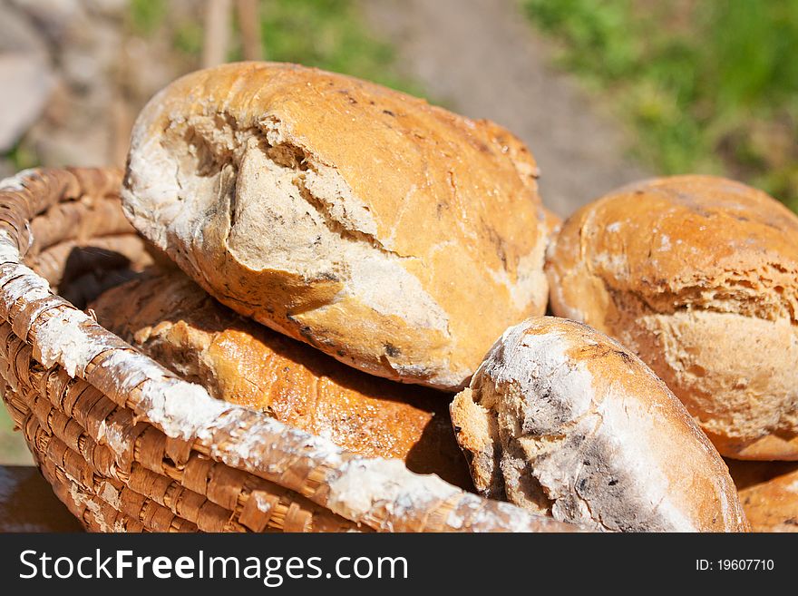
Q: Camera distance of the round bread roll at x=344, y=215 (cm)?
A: 51.5
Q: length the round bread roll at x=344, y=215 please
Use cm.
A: 19.0
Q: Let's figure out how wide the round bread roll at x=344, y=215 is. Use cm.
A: 11.3
